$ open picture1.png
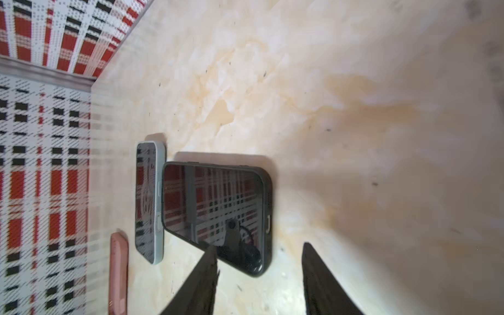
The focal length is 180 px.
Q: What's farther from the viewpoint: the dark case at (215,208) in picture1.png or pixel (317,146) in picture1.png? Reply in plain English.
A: Ranking the dark case at (215,208) in picture1.png and pixel (317,146) in picture1.png by depth, the farther comes out as the dark case at (215,208) in picture1.png.
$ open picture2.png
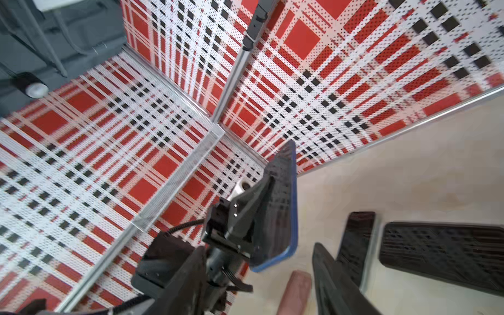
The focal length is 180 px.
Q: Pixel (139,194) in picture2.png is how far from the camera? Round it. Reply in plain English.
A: The distance between the lens and pixel (139,194) in picture2.png is 0.70 m.
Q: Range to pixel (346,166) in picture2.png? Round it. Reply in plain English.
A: From the lens, pixel (346,166) in picture2.png is about 0.57 m away.
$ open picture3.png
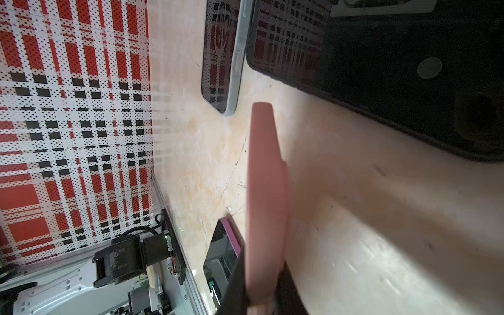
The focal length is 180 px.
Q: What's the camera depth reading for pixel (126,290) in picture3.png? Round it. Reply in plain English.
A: The camera sees pixel (126,290) in picture3.png at a depth of 0.91 m.
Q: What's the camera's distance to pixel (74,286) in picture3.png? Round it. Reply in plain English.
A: The range from the camera to pixel (74,286) in picture3.png is 0.41 m.
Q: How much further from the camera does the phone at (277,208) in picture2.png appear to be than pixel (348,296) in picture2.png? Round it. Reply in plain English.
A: Behind pixel (348,296) in picture2.png, at a greater camera distance, sits the phone at (277,208) in picture2.png, by 0.13 m.
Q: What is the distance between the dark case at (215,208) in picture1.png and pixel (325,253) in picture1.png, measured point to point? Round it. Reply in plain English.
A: Taking depth into account, the dark case at (215,208) in picture1.png and pixel (325,253) in picture1.png are 0.09 m apart.
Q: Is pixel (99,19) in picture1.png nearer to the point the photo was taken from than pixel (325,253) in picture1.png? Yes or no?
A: no
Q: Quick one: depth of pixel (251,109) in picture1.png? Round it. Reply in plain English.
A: The camera depth at pixel (251,109) in picture1.png is 0.15 m.
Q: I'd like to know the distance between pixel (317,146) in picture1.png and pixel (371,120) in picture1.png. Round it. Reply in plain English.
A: Straight-line distance, pixel (317,146) in picture1.png to pixel (371,120) in picture1.png: 0.03 m.
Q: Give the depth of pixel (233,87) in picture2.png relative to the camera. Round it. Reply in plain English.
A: Pixel (233,87) in picture2.png lies at roughly 0.65 m from the camera.
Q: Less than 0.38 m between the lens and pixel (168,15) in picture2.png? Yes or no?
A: no
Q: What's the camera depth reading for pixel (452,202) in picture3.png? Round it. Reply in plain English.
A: The z-distance from the camera to pixel (452,202) in picture3.png is 0.07 m.
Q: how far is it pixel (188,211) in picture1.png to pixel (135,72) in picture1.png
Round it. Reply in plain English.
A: The straight-line distance between pixel (188,211) in picture1.png and pixel (135,72) in picture1.png is 0.27 m.
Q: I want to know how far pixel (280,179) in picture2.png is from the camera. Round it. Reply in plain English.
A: The distance from the camera to pixel (280,179) in picture2.png comes out to 0.22 m.
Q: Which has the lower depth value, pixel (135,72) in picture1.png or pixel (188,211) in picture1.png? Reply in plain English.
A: Between pixel (135,72) in picture1.png and pixel (188,211) in picture1.png, the one more in the foreground is pixel (188,211) in picture1.png.
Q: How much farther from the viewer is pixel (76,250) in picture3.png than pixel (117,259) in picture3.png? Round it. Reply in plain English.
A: The additional distance from the camera to pixel (76,250) in picture3.png, beyond pixel (117,259) in picture3.png, is 0.28 m.
